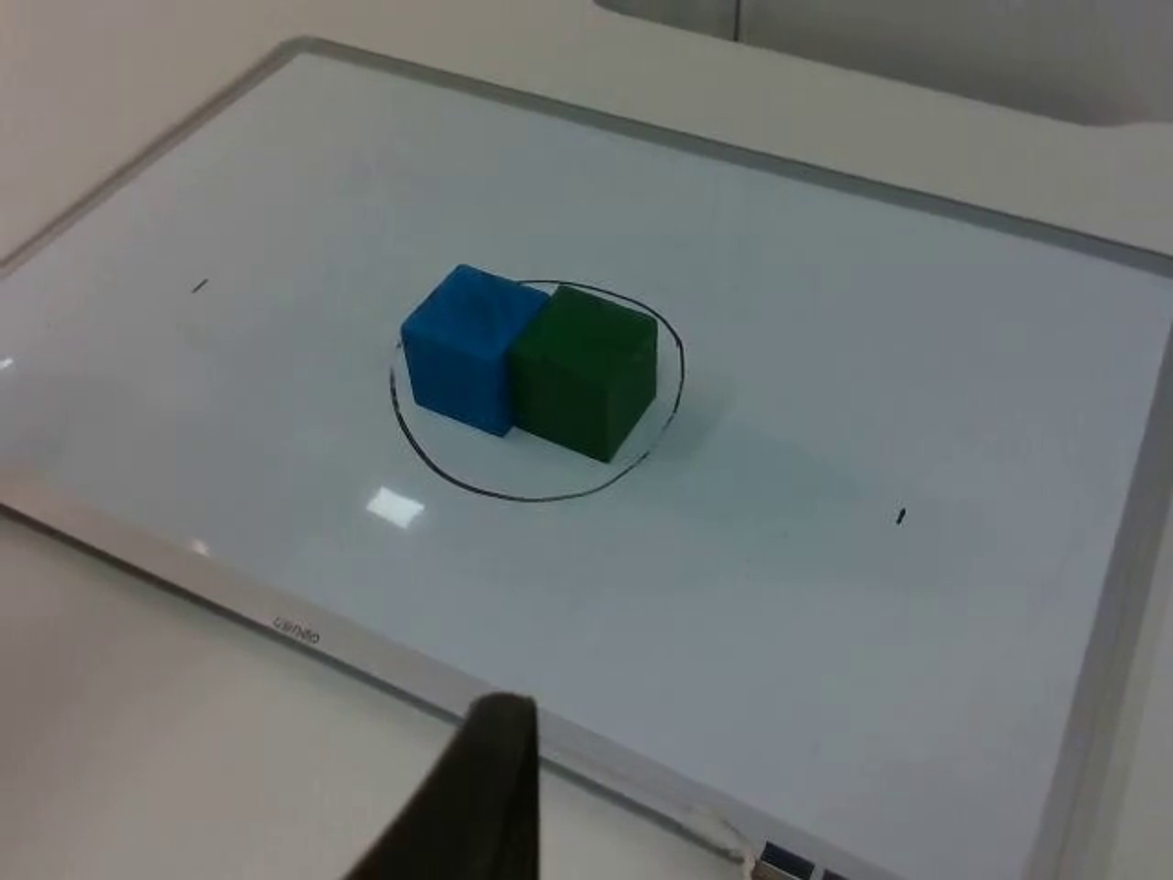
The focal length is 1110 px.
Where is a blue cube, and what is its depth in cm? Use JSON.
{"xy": [462, 330], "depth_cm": 48.8}
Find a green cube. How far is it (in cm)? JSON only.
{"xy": [583, 356], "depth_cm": 47.4}
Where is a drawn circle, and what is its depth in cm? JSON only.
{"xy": [416, 444], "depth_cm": 51.5}
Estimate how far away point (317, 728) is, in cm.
42.4
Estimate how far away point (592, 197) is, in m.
0.638
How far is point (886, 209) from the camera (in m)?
0.619
